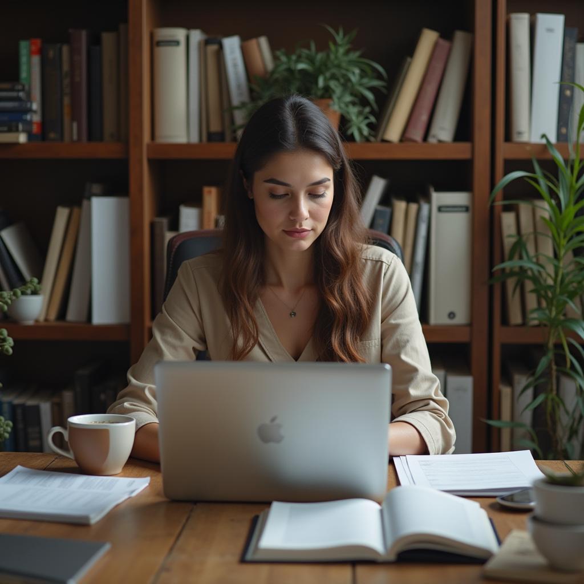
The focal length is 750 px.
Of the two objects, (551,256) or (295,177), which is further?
(551,256)

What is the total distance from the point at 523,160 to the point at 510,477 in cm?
160

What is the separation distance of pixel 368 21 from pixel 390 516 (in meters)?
1.94

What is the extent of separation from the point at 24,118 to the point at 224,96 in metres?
0.62

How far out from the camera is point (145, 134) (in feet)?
7.43

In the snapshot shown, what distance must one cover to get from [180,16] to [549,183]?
1.32 metres

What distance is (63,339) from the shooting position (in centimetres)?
250

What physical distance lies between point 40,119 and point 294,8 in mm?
896

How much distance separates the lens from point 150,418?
134 cm

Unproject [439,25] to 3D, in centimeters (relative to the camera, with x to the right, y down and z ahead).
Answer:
(48, -87, 246)

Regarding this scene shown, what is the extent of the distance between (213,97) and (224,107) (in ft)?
0.16

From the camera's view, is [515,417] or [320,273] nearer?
[320,273]

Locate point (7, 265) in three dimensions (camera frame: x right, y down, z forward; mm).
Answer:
(-893, -83, 2361)

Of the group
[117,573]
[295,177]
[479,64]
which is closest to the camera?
[117,573]

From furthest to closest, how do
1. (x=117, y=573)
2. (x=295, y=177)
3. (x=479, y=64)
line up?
(x=479, y=64)
(x=295, y=177)
(x=117, y=573)

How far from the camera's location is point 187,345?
162cm

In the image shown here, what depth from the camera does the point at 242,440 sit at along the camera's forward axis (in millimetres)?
991

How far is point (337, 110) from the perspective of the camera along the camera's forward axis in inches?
84.8

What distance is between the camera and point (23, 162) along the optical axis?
2.59m

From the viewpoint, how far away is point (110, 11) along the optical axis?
2.51 metres

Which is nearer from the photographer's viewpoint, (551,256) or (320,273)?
(320,273)

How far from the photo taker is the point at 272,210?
5.06 feet

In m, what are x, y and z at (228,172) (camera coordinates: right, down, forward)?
(-0.15, -0.28, 1.73)
